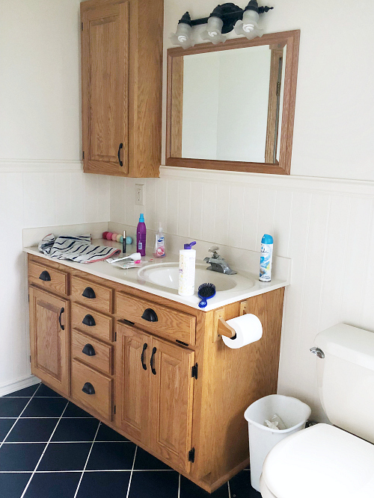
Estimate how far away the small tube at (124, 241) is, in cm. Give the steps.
Opposite edges: (124, 230), (124, 253)
True size ≈ 12.7 cm
Size in pixels = 253 - 230 = 23 px
Focal length ≈ 490 px
Depth = focal length · true size / size in pixels = 490 · 12.7 / 23 = 270.6 cm
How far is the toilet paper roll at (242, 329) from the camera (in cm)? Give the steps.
Opposite edges: (221, 338), (261, 324)
True size ≈ 15.4 cm
Size in pixels = √((261 - 221)² + (338 - 324)²) = 42 px
Depth = focal length · true size / size in pixels = 490 · 15.4 / 42 = 179.7 cm
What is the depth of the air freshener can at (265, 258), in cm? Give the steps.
Opposite edges: (267, 234), (264, 282)
True size ≈ 20.1 cm
Size in pixels = √((267 - 264)² + (282 - 234)²) = 48 px
Depth = focal length · true size / size in pixels = 490 · 20.1 / 48 = 205.2 cm
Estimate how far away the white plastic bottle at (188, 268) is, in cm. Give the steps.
Opposite edges: (187, 243), (186, 296)
True size ≈ 20.0 cm
Size in pixels = √((187 - 186)² + (296 - 243)²) = 53 px
Depth = focal length · true size / size in pixels = 490 · 20.0 / 53 = 184.9 cm
